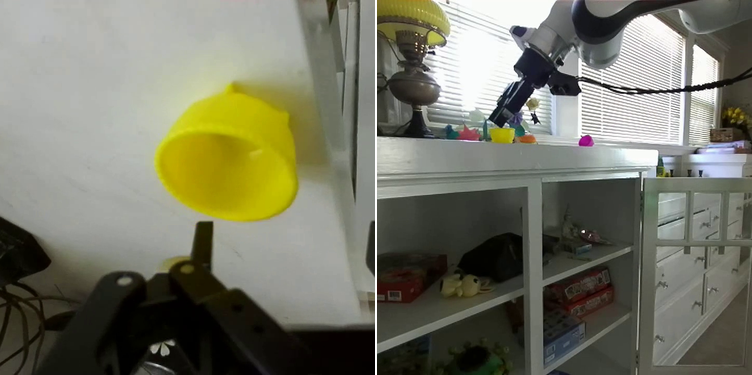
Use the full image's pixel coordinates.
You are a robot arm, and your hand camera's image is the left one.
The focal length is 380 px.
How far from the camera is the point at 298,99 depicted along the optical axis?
5.93 inches

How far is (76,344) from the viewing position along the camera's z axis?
0.298ft

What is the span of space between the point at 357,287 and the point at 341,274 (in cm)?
3.2

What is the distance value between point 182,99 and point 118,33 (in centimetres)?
3.7

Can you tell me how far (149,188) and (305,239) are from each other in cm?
10.2

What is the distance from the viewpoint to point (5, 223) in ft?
1.111

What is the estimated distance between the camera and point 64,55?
17.0cm

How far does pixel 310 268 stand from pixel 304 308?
7.5 centimetres

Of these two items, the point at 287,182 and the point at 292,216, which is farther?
the point at 292,216

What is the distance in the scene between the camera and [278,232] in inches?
9.26

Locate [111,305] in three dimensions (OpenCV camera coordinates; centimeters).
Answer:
(-2.0, 3.1, 10.4)

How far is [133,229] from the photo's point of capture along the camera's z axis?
28.8cm

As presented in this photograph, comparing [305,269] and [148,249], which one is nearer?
[305,269]

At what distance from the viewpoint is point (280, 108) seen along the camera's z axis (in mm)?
157

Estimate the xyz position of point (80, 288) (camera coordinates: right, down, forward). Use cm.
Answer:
(-11.7, 11.3, 43.8)

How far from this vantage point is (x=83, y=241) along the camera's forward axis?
1.090ft

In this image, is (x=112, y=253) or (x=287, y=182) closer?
(x=287, y=182)
